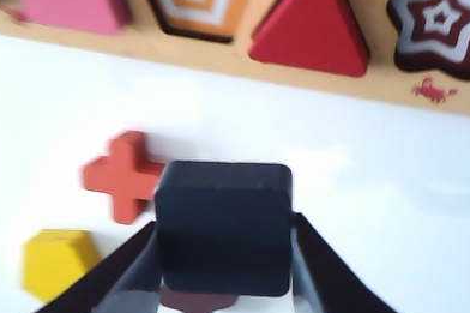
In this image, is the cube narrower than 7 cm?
Yes
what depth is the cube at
Roughly 11.9 cm
